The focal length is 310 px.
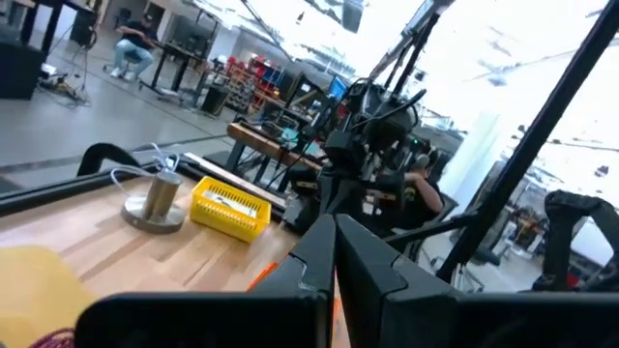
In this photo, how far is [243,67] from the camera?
16.608 feet

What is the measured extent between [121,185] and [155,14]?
566.8 centimetres

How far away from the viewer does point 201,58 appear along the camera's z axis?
517.5 centimetres

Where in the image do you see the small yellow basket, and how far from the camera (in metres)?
[230,205], 0.649 metres

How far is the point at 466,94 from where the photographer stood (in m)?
4.500

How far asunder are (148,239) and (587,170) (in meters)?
4.931

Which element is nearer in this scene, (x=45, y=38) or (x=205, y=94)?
(x=45, y=38)

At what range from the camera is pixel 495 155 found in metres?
4.361

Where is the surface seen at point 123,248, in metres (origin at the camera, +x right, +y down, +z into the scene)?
(-0.265, 0.102, 0.437)

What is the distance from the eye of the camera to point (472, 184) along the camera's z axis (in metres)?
4.447

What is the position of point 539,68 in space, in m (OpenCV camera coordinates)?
(3.083, -1.473, 4.188)

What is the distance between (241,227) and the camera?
60.0 centimetres

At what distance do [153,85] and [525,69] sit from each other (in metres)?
5.892

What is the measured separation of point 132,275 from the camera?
1.304 feet

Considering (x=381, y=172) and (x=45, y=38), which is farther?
(x=45, y=38)

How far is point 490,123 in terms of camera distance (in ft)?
14.364

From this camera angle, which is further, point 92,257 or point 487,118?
point 487,118

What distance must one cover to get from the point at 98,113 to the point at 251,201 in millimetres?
3931
